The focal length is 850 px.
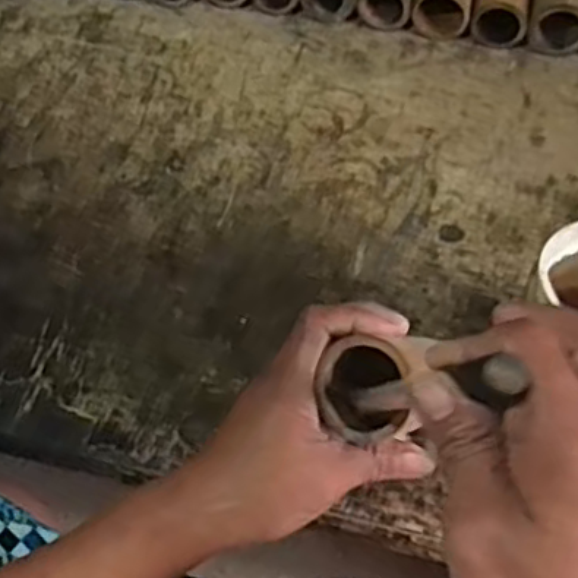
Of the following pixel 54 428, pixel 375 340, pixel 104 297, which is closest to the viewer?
pixel 375 340

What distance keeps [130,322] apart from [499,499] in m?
0.422

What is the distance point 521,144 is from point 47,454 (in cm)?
48.1

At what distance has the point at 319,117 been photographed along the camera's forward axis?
78.9 cm

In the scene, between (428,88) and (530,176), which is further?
(428,88)

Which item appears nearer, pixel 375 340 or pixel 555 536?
pixel 555 536

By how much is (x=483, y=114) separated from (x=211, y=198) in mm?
268

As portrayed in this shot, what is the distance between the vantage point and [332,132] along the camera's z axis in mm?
778

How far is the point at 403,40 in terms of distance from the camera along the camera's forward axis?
85.6 centimetres

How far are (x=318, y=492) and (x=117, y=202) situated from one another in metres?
0.379

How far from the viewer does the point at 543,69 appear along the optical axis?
83.5 cm

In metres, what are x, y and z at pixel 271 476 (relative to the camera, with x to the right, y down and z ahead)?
(-0.009, 0.094, 0.436)

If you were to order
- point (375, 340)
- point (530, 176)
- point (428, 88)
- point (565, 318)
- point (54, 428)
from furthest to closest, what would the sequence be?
point (428, 88)
point (530, 176)
point (54, 428)
point (375, 340)
point (565, 318)

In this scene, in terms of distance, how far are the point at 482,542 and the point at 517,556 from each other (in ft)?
0.036

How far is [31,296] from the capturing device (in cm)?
67.5

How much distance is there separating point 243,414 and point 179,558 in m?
0.077

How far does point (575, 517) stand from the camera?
0.274 m

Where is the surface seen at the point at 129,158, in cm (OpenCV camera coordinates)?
(-14.4, -11.8, 76.0)

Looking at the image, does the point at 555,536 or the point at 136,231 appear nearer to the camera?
the point at 555,536

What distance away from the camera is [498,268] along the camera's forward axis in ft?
2.222

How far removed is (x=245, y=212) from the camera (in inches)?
28.25

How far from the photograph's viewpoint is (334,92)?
0.810 metres

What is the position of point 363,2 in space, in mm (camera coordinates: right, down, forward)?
(75, -289, 856)
